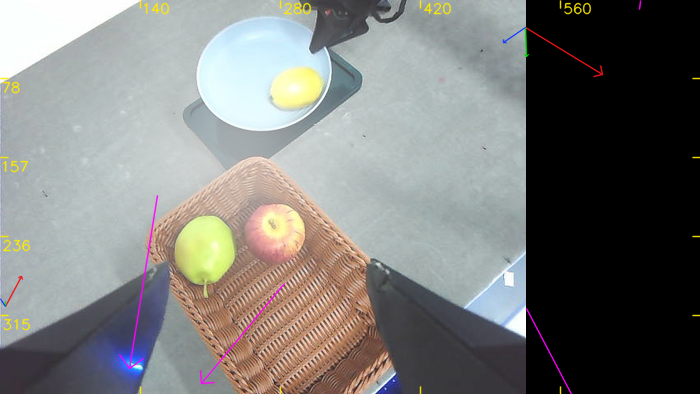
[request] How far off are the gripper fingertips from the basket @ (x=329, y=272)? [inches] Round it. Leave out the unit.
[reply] 14
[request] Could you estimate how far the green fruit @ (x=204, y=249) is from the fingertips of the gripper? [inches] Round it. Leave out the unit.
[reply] 12
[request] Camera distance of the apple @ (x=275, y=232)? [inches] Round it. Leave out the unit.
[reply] 17
